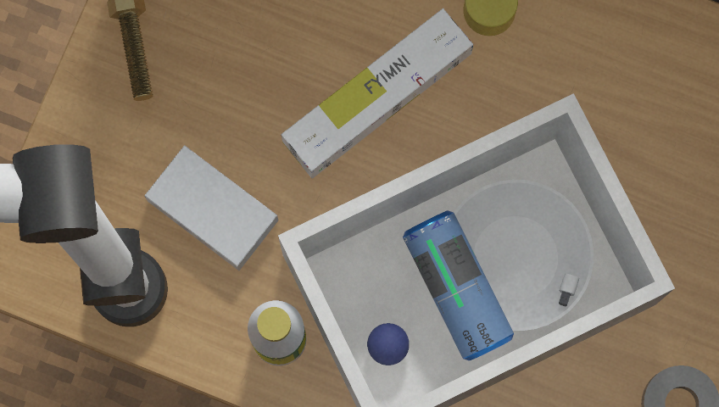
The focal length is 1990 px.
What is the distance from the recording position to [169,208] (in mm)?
1890

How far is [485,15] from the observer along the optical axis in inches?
75.54

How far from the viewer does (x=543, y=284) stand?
1.902 meters

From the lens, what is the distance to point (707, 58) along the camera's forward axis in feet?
6.391

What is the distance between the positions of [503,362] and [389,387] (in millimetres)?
154

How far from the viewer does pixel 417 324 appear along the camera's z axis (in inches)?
74.76

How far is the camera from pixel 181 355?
6.223ft

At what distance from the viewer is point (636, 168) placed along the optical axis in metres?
1.929

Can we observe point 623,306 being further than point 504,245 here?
No

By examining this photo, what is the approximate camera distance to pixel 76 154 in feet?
4.582

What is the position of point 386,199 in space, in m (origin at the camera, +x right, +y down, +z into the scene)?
(0.024, -0.003, 1.802)

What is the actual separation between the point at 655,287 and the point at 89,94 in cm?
58.1

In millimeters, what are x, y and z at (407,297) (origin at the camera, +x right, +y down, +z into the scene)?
(46, 90, 1904)

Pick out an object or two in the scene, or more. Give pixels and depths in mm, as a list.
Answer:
- plate [527,248]: 1908 mm
- box [377,93]: 1901 mm

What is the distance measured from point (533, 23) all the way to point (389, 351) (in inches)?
14.16

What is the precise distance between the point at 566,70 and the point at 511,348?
11.00 inches
